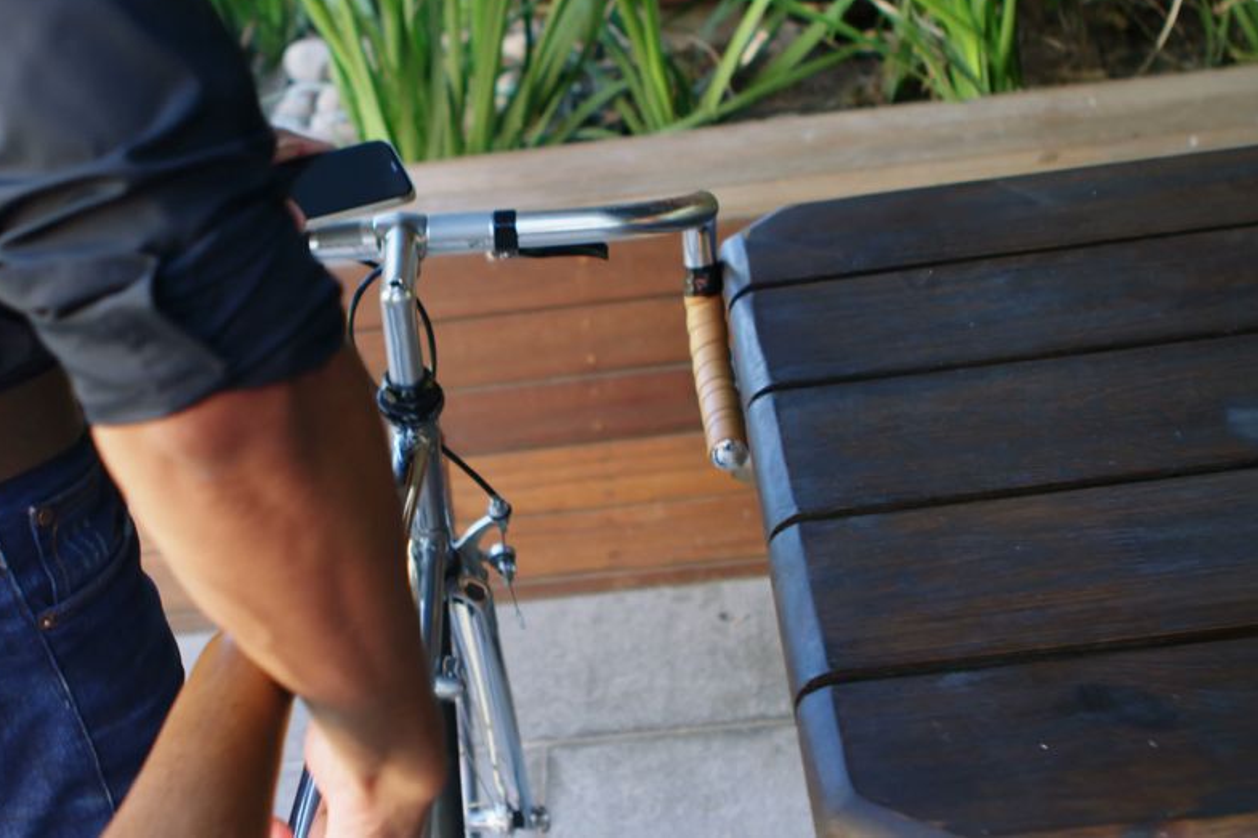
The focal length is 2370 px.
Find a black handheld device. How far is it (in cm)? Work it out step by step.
Pixel: (346, 180)
Endpoints: (282, 186), (406, 173)
Span in the image = √((406 − 282)² + (186 − 173)²) = 125 px
True span ≈ 7.4 cm
Depth = focal length × true span ÷ span in the image = 2370 × 7.4 ÷ 125 = 140.3 cm
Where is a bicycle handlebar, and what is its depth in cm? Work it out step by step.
Pixel: (584, 241)
Endpoints: (316, 223), (725, 326)
Span in the image = √((725 − 316)² + (326 − 223)²) = 422 px
True span ≈ 26.7 cm
Depth = focal length × true span ÷ span in the image = 2370 × 26.7 ÷ 422 = 150.0 cm
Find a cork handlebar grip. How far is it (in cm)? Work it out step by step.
Pixel: (715, 382)
Endpoints: (701, 295), (729, 468)
Span in the image = √((729 − 701)² + (468 − 295)²) = 175 px
True span ≈ 11.2 cm
Depth = focal length × true span ÷ span in the image = 2370 × 11.2 ÷ 175 = 151.7 cm
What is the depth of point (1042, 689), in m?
1.242
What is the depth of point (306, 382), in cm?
100.0
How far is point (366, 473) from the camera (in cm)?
103.2
